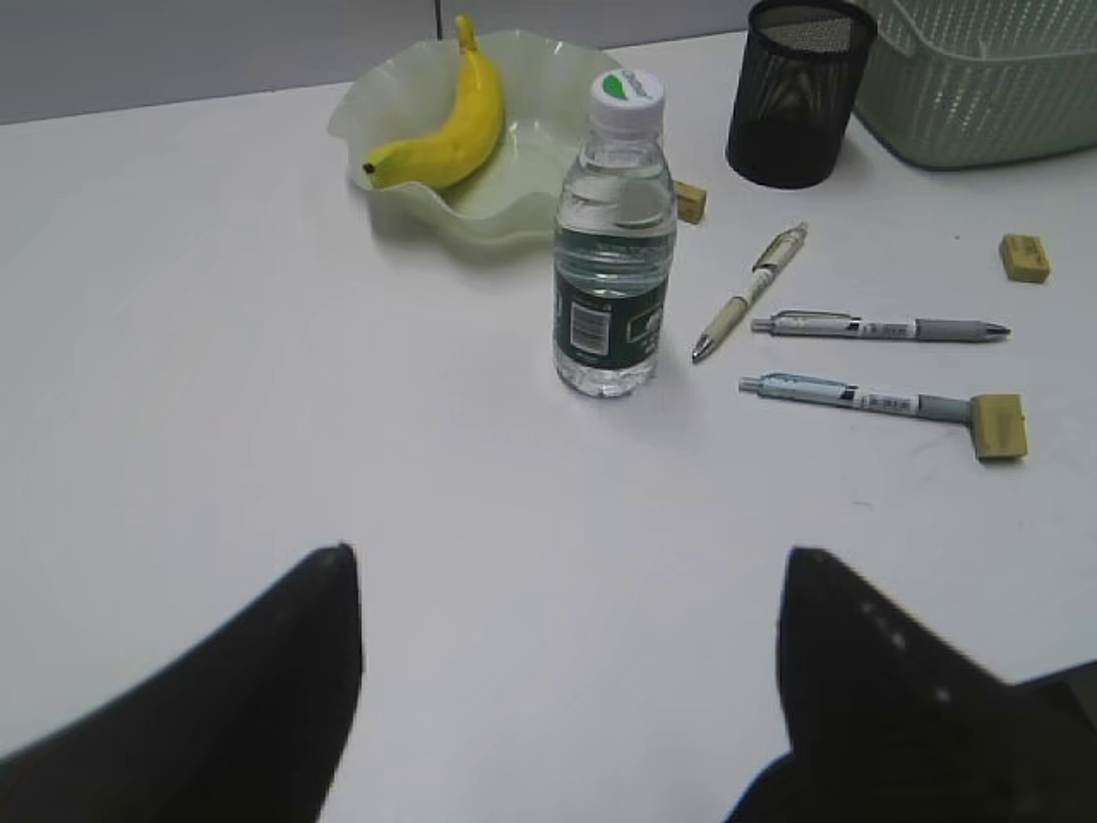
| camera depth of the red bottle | no red bottle in this image |
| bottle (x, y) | (616, 258) |
